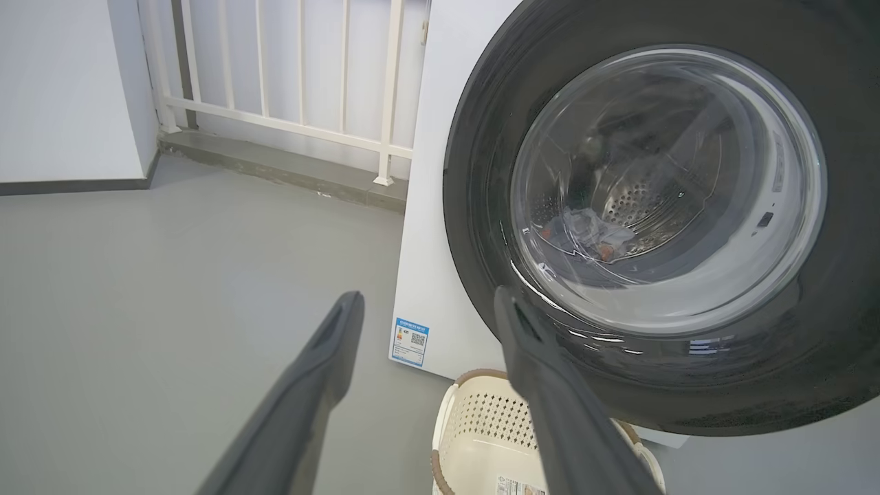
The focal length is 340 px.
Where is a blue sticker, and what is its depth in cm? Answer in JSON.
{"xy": [410, 334], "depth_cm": 58.7}
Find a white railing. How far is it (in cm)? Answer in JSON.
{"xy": [389, 150], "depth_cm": 115.3}
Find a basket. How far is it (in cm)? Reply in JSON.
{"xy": [484, 454], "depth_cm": 51.9}
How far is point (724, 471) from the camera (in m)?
0.559
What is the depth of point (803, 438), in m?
0.654
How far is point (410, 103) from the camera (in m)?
1.084
